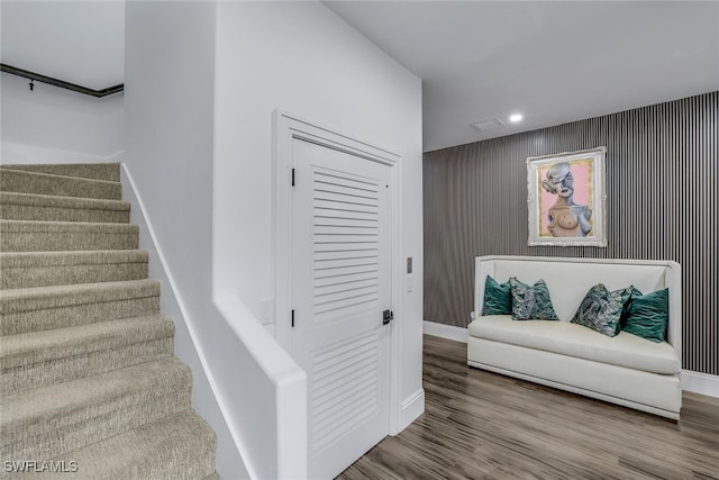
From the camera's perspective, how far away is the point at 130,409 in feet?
4.34

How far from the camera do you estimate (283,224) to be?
1.65m

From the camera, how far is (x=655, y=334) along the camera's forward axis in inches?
112

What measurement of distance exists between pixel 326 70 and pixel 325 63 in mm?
35

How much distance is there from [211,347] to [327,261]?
0.75 m

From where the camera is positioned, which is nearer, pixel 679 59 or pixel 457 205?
pixel 679 59

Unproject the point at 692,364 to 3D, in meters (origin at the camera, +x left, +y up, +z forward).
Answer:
(-3.00, -1.12, 3.08)

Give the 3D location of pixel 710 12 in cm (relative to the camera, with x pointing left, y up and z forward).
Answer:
(-195, 126, 189)

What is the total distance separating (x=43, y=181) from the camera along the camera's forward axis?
6.84ft

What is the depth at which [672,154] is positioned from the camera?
316 centimetres

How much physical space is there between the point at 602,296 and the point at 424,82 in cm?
255

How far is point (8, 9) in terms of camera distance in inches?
104

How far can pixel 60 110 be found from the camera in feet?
10.8

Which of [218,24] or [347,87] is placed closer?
[218,24]

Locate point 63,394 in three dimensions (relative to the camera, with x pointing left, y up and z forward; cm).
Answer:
(109, -56, 125)

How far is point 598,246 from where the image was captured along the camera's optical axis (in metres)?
3.54

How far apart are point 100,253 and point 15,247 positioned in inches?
14.1

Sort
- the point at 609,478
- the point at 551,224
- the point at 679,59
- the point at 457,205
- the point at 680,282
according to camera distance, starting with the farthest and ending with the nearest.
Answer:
the point at 457,205 > the point at 551,224 > the point at 680,282 > the point at 679,59 > the point at 609,478

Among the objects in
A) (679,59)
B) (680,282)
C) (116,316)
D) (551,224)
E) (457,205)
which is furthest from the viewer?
(457,205)

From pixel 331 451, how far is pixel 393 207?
1546mm

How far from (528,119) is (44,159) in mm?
4802

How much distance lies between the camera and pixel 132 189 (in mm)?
2152

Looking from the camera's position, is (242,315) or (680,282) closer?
(242,315)
